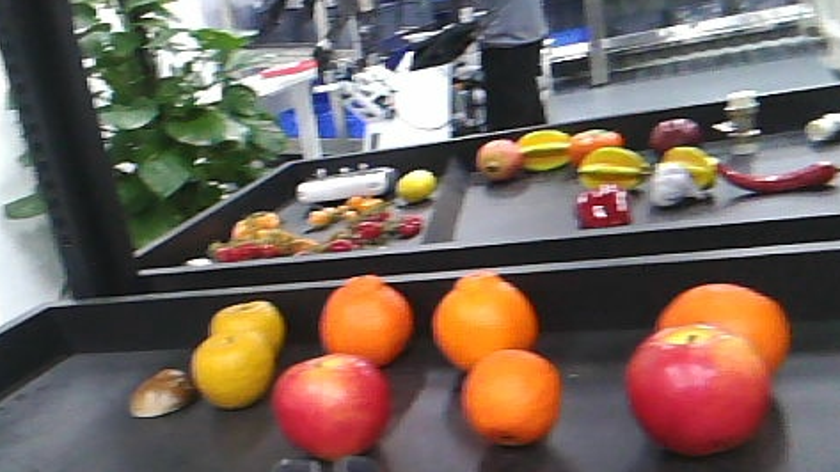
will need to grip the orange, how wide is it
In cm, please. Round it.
Just about 8 cm.
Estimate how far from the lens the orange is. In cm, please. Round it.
The depth is 68 cm.
